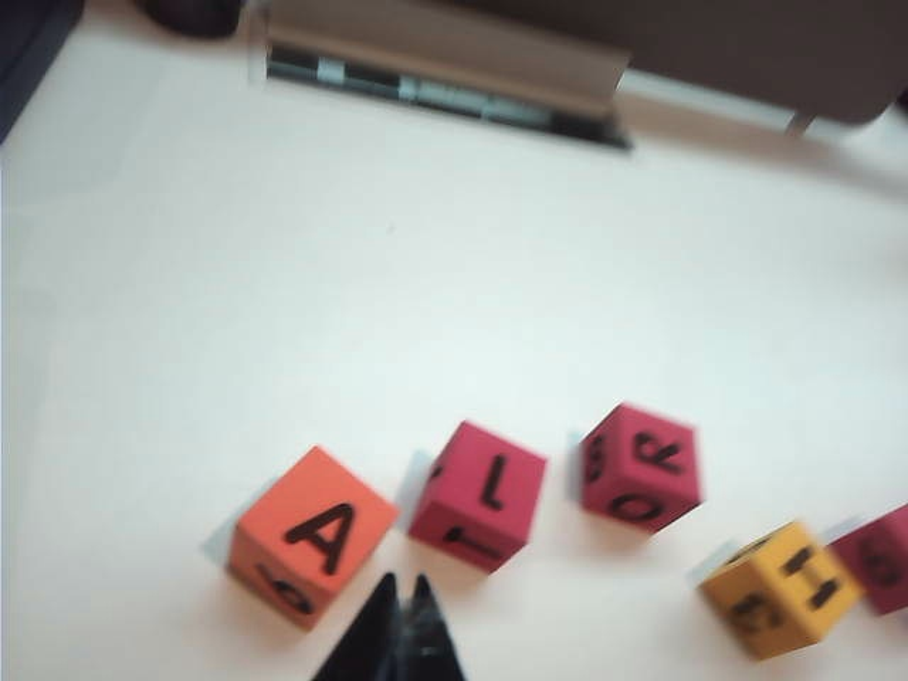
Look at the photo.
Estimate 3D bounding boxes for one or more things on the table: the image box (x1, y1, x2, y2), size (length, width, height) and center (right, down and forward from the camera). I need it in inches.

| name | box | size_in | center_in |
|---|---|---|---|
| orange letter cube | [230, 447, 397, 629] | [2.0, 2.0, 2.0] | [-2.6, 3.7, 11.7] |
| red letter cube | [410, 421, 546, 572] | [2.1, 1.9, 2.0] | [0.4, 3.3, 13.2] |
| orange letter cube | [701, 522, 863, 658] | [2.1, 1.9, 2.0] | [7.1, 5.5, 14.2] |
| red letter cube | [582, 404, 701, 532] | [2.0, 1.9, 2.0] | [4.2, 3.1, 15.0] |

